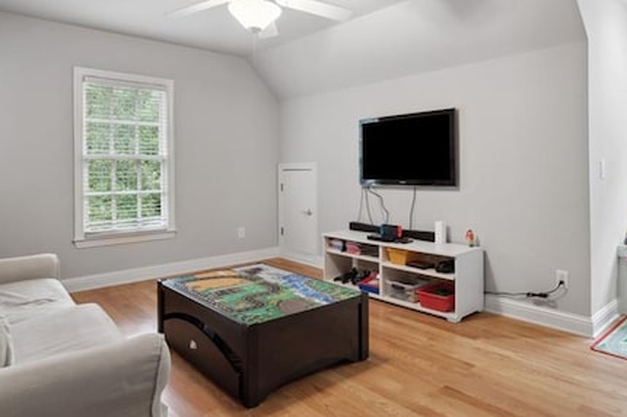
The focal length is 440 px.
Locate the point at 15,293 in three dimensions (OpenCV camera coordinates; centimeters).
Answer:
(-171, 48, 271)

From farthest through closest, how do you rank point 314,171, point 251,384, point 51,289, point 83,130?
point 314,171 > point 83,130 > point 51,289 > point 251,384

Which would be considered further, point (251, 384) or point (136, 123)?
point (136, 123)

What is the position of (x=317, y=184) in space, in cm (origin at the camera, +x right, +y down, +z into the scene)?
(6, -30, 525)

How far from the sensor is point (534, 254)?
10.9 ft

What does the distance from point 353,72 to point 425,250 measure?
2.02 meters

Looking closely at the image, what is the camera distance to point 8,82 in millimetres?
3951

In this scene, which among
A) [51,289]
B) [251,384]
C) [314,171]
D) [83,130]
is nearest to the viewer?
[251,384]

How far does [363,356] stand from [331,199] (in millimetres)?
2508

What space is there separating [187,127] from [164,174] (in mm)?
579

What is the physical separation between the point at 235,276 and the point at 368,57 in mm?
2456

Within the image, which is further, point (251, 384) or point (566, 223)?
point (566, 223)

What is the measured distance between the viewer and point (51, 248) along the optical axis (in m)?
4.27

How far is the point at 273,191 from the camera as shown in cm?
581

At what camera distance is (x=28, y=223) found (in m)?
4.13

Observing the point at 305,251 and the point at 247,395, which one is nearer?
the point at 247,395

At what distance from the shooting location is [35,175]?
13.6 feet

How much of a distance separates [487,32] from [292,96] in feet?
8.97

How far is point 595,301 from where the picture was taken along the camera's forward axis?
308cm

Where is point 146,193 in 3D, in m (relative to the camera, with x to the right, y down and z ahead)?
(-1.76, -0.18, 4.79)

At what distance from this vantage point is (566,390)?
2367 mm

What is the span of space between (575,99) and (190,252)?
4.07m

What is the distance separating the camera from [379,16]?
3.72 metres
